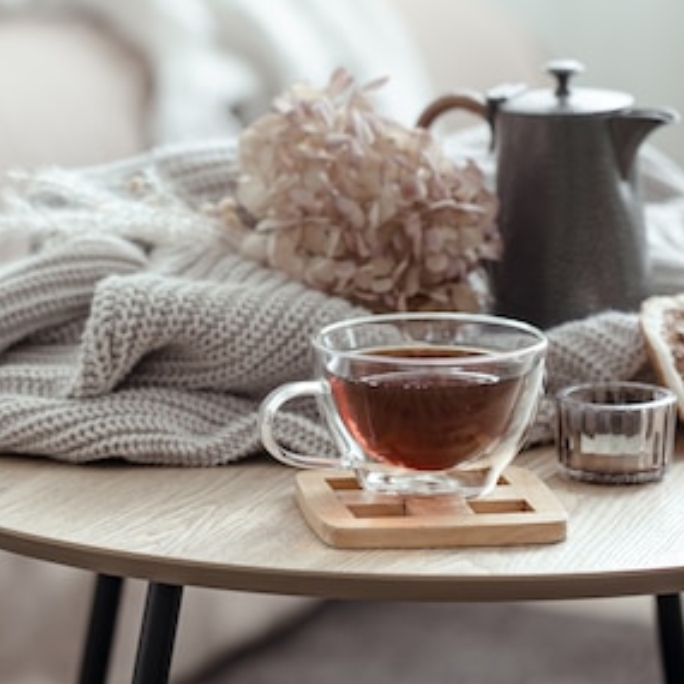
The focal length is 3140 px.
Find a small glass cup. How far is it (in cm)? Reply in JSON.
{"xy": [418, 399], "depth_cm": 133.4}
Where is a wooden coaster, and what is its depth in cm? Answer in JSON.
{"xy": [430, 514], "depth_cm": 133.7}
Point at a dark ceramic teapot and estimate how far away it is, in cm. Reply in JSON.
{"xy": [565, 195], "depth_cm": 149.1}
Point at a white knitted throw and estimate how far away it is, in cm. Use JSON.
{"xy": [246, 330], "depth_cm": 145.2}
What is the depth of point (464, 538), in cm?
131.9
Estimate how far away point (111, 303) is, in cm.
144.2
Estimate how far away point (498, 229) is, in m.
1.515
